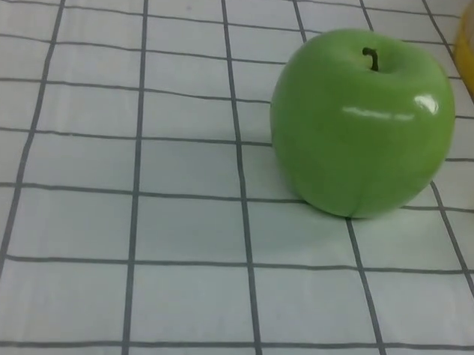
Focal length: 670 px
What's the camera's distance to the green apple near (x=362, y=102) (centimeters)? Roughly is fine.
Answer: Around 26 cm.
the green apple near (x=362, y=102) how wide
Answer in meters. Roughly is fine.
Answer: Around 0.08 m.
